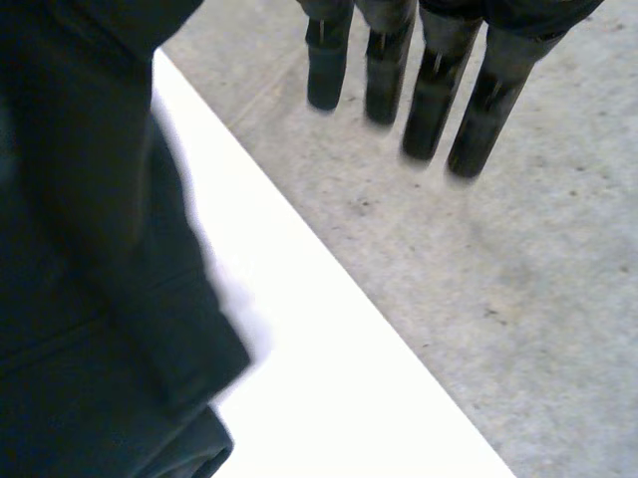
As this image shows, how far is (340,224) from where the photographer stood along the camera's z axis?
516 mm

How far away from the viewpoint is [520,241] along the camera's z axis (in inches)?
17.91

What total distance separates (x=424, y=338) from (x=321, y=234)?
0.187 m

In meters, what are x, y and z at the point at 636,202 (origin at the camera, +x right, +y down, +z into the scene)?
(0.345, -0.036, 0.418)

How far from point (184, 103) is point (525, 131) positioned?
416 mm

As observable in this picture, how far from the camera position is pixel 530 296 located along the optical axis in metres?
0.457

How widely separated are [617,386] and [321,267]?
36.0 centimetres

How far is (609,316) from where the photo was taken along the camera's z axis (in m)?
0.435

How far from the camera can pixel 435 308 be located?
490 mm

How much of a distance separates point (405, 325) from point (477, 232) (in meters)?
0.146

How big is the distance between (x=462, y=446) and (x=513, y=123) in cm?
37.2

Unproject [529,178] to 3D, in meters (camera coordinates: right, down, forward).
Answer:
(0.245, -0.065, 0.447)

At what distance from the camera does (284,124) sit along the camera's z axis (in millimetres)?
528

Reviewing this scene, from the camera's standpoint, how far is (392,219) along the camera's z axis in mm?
496

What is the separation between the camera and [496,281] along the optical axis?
18.36 inches

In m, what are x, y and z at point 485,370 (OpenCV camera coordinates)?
(0.209, 0.166, 0.478)

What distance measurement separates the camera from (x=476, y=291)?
0.474 meters

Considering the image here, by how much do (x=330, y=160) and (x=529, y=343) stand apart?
32.9cm
